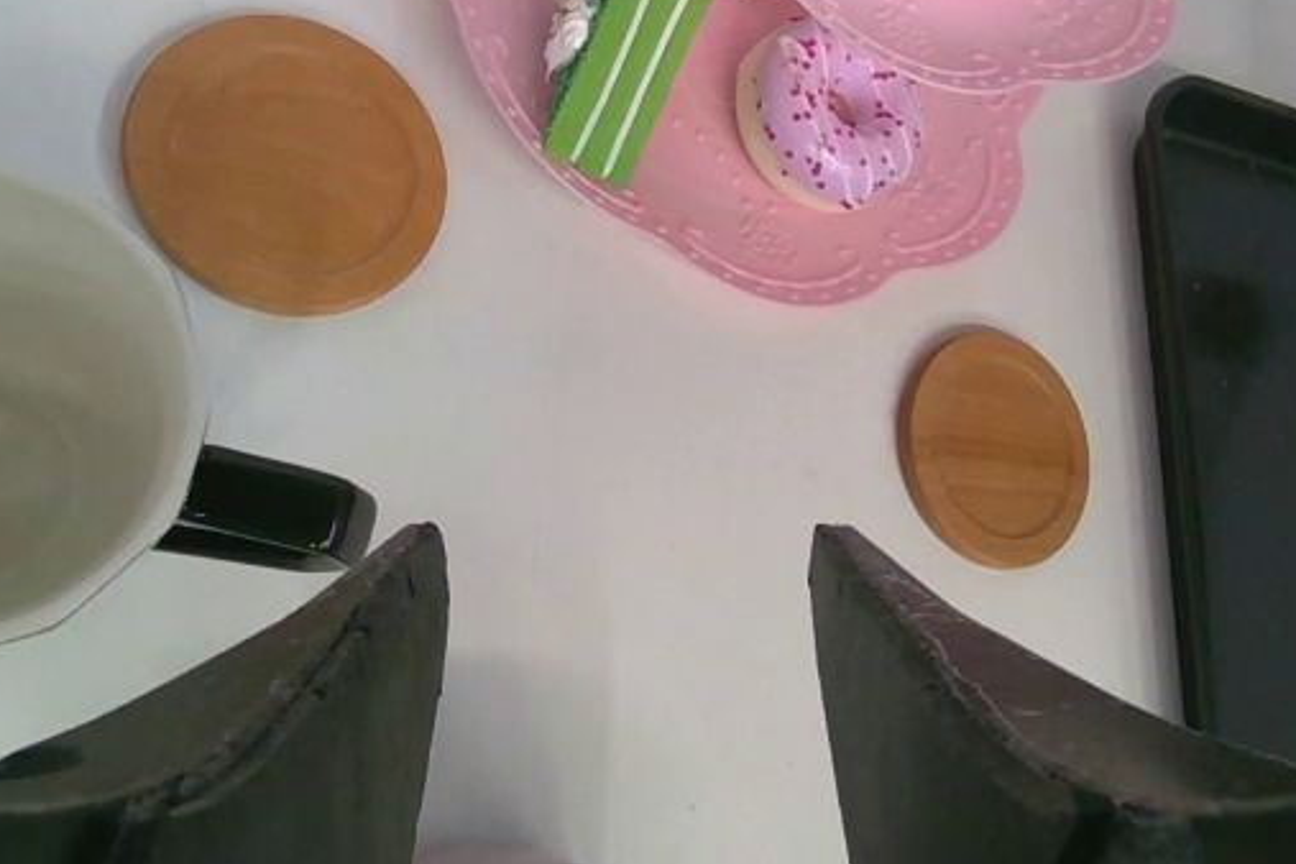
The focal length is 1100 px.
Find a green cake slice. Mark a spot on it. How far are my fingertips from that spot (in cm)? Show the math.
Where the fingertips would meet: at (628, 550), depth ≈ 14.9 cm
Green cake slice: at (614, 93), depth ≈ 33.3 cm
Ahead = object depth − fingertip depth = 33.3 − 14.9 = 18.4 cm
Right of the fingertips ≈ -0.6 cm
Down from the fingertips ≈ -11.7 cm
Straight-line distance = √(ahead² + right² + down²) = √(18.4² + (-0.6)² + (-11.7)²) = 21.8 cm
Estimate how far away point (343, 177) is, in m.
0.319
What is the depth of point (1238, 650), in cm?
44.9
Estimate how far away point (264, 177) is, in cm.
30.9
